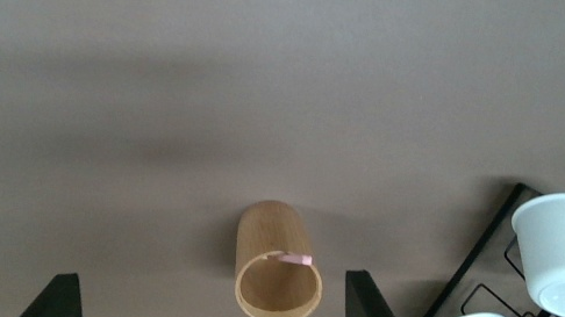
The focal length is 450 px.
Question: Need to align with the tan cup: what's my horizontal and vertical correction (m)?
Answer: 0.051 m right; 0.166 m down

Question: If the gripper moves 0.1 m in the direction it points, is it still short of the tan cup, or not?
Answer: Yes

